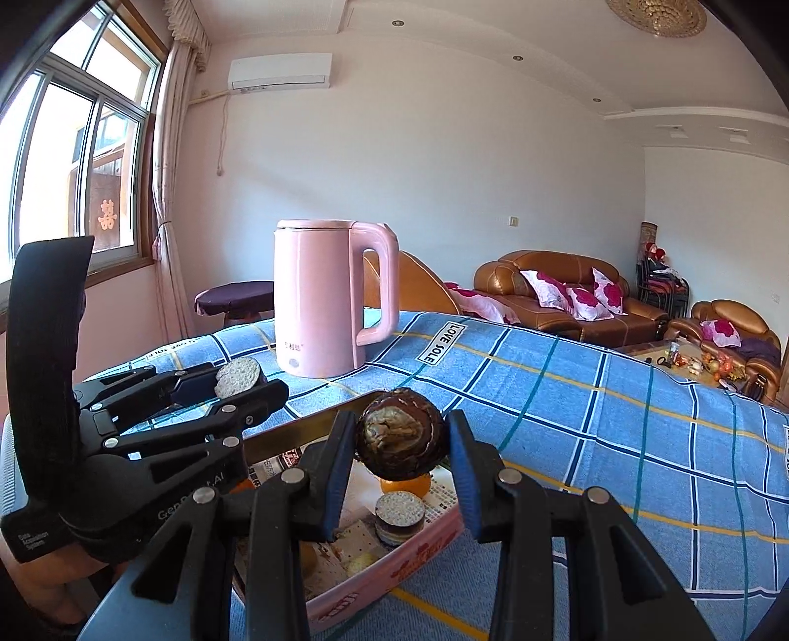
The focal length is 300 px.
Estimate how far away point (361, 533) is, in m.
0.188
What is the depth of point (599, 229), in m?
2.806
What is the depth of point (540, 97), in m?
2.127
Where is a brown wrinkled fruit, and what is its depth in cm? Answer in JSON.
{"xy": [402, 434], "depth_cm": 10.7}
